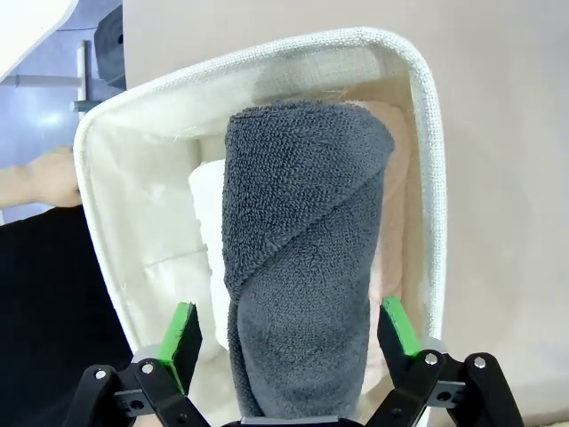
<question>Estimate the depth separation of the spot at pixel [218, 374] relative to the spot at pixel [241, 172].</question>
<answer>About 18.8 centimetres.</answer>
<question>Estimate the distance from the camera to the spot at pixel [189, 195].</question>
<answer>About 28.7 centimetres.</answer>
<question>How much distance lies between the spot at pixel [428, 54] and the spot at pixel [431, 176], point to point?</question>
<answer>About 15.2 centimetres.</answer>
<question>How far back from the lens is the spot at pixel [300, 57]?</question>
<answer>About 14.0 centimetres.</answer>
<question>i need the depth for the spot at pixel [431, 176]</question>
<answer>About 12.3 centimetres.</answer>
<question>I'd like the distance from the camera to the spot at pixel [493, 28].</question>
<answer>About 18.8 centimetres.</answer>
<question>How much distance separates the camera from the spot at pixel [428, 54]?</question>
<answer>About 21.2 centimetres.</answer>
<question>Estimate, in the real 3D scene, the distance from the spot at pixel [241, 172] to the spot at pixel [493, 28].</question>
<answer>About 23.8 centimetres.</answer>
